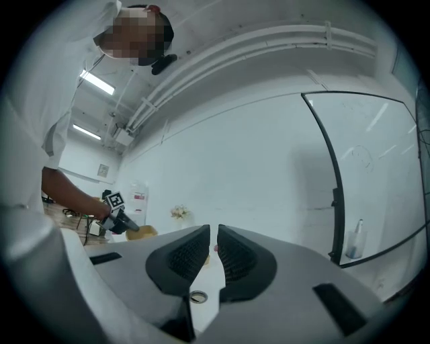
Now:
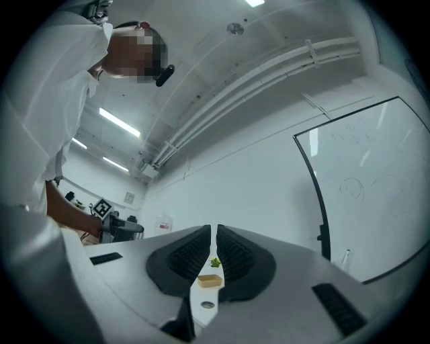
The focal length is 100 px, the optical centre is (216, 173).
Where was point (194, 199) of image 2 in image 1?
[173, 163]
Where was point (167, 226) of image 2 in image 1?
[143, 196]
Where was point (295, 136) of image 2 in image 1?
[304, 94]
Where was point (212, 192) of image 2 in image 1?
[195, 154]
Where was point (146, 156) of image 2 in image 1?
[120, 120]
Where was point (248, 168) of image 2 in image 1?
[239, 128]
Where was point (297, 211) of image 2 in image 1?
[295, 178]
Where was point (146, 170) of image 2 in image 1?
[120, 137]
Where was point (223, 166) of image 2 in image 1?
[209, 126]
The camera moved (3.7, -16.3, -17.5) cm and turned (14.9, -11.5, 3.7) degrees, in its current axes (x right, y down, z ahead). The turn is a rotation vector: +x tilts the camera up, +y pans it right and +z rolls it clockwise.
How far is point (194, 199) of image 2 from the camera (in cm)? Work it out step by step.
Same point in image 1: (173, 163)
Lens distortion: small
Corrected for the turn = (173, 163) rotated by (-14.9, 11.5, -3.7) degrees = (195, 191)
Disparity in y = 191 - 199 = -8 px, too small to triangulate
Estimated depth: about 158.6 cm
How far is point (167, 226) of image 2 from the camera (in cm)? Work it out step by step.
Same point in image 1: (143, 196)
Lens distortion: too large to triangulate
Estimated depth: about 164.0 cm
